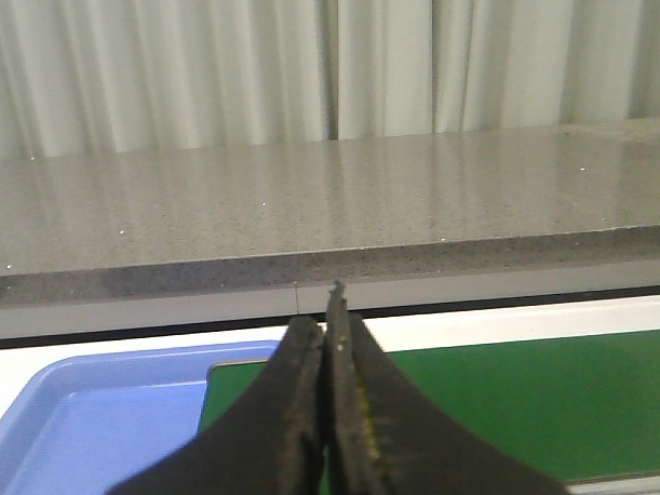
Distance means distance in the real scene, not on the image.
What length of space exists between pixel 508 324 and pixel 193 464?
60.3cm

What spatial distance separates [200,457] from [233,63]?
116.4 centimetres

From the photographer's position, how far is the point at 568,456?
35.2cm

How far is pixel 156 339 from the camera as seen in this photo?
0.64 metres

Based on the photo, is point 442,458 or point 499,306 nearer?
point 442,458

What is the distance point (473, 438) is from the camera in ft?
0.23

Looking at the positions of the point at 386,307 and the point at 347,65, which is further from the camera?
the point at 347,65

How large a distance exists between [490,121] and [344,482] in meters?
1.27

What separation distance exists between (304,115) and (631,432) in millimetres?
966

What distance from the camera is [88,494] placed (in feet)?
1.39

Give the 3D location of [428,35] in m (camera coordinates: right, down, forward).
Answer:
(0.211, -0.456, 1.130)

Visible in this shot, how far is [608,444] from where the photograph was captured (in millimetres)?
358

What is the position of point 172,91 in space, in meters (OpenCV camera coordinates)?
(-0.343, -0.339, 1.140)

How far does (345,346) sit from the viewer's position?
0.314 ft

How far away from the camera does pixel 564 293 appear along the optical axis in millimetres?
663

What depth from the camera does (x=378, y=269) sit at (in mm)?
632

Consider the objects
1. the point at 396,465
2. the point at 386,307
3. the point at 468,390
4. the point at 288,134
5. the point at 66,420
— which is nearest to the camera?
the point at 396,465

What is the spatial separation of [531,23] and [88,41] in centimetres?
94.5

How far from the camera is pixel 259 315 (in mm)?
652

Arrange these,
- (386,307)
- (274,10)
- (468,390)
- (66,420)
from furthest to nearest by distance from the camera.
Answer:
(274,10), (386,307), (66,420), (468,390)

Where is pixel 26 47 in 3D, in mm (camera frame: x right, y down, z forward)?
(-615, -406, 1061)

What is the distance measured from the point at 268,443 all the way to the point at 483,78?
1.24m

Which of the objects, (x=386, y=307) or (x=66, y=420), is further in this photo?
(x=386, y=307)
